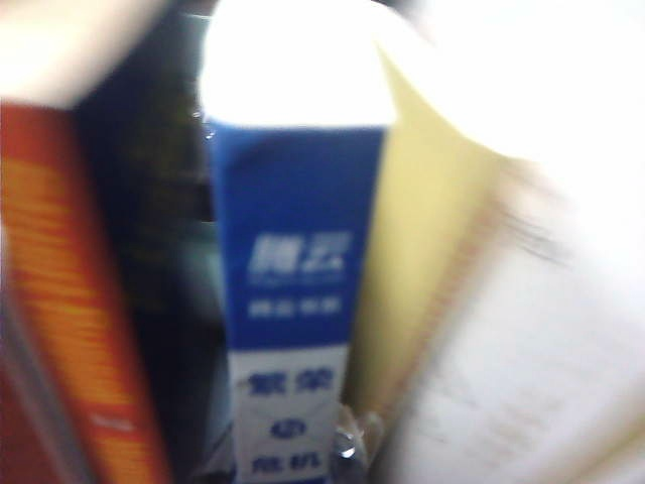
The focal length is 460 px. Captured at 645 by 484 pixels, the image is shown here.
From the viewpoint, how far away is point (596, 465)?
12.4cm

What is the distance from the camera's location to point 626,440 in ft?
0.383

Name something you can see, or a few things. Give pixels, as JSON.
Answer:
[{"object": "blue book", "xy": [291, 301]}]

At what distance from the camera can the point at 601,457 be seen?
0.122m
